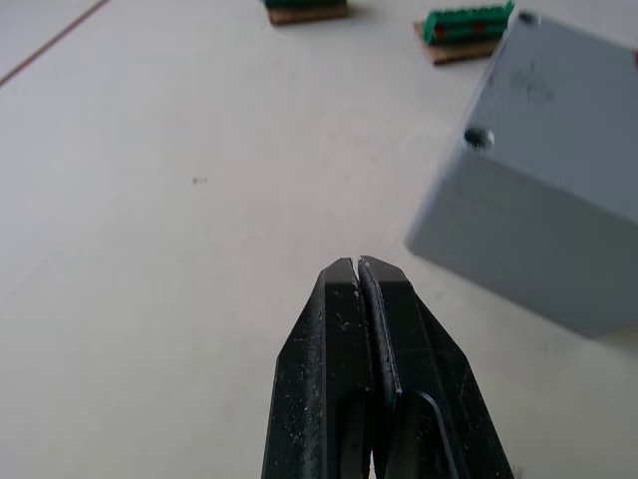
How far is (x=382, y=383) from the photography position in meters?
0.061

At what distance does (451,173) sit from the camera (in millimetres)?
110

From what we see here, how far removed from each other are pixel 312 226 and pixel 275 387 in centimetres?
9.4

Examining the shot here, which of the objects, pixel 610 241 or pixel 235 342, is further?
pixel 235 342

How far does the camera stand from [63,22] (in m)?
0.196

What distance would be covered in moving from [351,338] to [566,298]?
0.320 feet

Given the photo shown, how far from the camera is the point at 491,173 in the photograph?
10.3cm

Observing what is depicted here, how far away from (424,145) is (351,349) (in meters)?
0.134

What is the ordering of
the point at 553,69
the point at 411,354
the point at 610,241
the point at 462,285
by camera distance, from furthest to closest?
the point at 462,285 → the point at 553,69 → the point at 610,241 → the point at 411,354

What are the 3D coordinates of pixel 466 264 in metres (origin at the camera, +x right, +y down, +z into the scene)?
(0.051, 0.009, 0.138)

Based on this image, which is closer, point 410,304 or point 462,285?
point 410,304

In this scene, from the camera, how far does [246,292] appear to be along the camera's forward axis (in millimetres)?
136

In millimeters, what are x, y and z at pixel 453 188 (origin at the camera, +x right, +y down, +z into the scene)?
(38, -15, 113)

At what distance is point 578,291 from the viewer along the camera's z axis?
122 millimetres

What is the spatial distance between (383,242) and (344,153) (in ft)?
0.148

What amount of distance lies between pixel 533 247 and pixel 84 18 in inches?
9.17

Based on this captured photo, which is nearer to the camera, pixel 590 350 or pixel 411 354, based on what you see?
pixel 411 354

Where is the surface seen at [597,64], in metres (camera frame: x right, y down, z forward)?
(0.090, -0.057, 0.126)

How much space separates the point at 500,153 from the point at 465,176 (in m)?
0.011

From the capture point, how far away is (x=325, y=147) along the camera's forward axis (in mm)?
170

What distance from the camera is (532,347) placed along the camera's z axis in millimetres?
135

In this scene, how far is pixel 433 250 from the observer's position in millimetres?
140

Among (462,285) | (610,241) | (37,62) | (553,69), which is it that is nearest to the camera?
(610,241)
